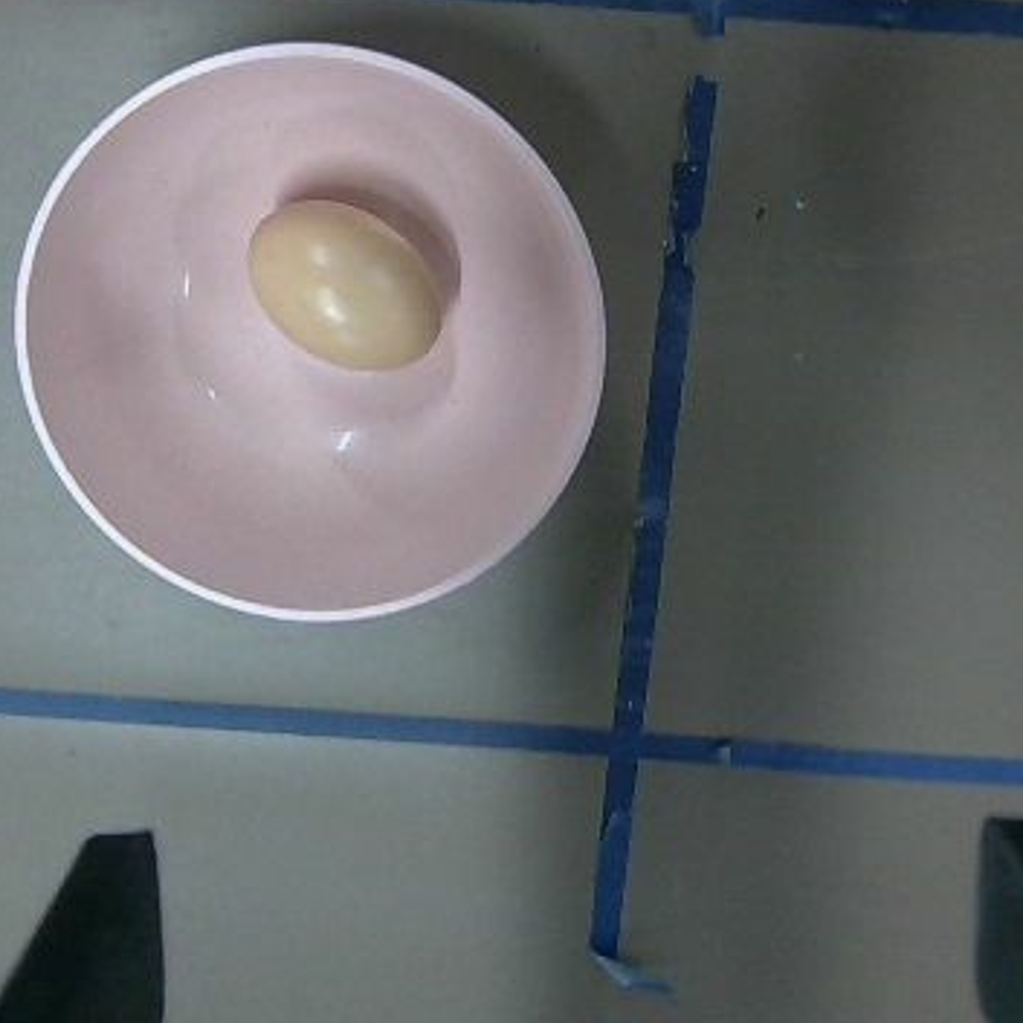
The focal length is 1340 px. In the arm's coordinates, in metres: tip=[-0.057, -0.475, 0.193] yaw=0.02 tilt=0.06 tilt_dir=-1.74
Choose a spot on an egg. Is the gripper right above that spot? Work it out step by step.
Egg: pixel (349, 285)
Going straight down, the gripper lands at: (516, 487)
Error right in the picture ≈ -0.041 m
Error up in the picture ≈ 0.051 m
Picture right, in the arm's axes = (cos(yaw), sin(yaw)) = (cos(0.02), sin(0.02)) = (1.000, 0.020)
Picture up, in the arm's axes = (-sin(yaw), cos(yaw)) = (-0.020, 1.000)
Move = error right × picture right + error up × picture up = -0.041 × (1.000, 0.020) + 0.051 × (-0.020, 1.000) = (-0.042, 0.050) m
Goal = tip + move = (-0.057, -0.475) + (-0.042, 0.050) = (-0.099, -0.425) m
Distance to move = √((-0.042)² + 0.050²) = 0.065 m
Lined up (within 0.02 m)? 0.065 ≥ 0.02, so no
